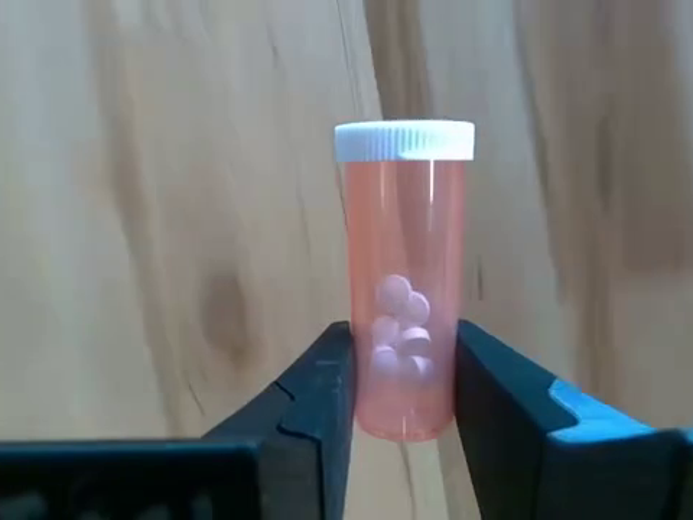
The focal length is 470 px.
What does the pink medicine bottle measure lengthwise?
Approximately 6.1 centimeters.

How wide does the hand have to open to take the pink medicine bottle?
Around 2.2 centimeters, I'd say.

How far is the pink medicine bottle from where the picture was taken?
8.5 centimeters or so.

